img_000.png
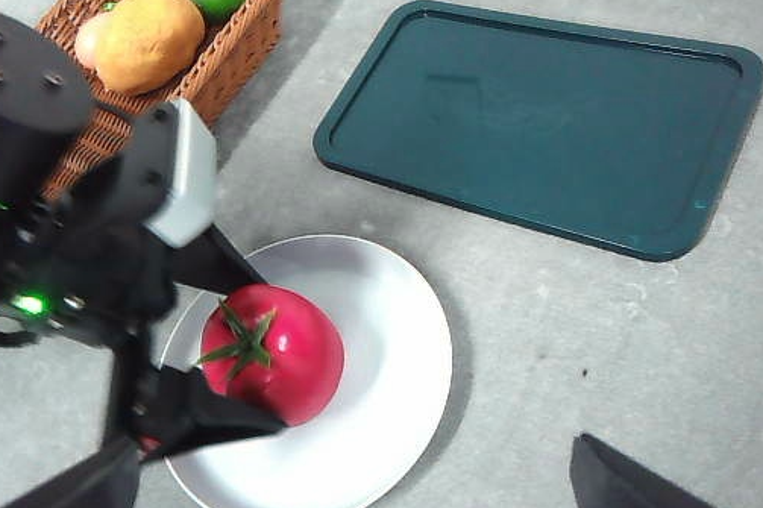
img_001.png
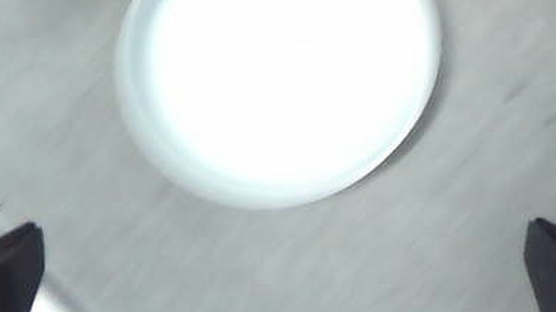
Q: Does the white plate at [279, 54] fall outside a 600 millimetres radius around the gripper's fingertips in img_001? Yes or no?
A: No.
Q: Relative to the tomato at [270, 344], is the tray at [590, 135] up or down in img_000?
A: up
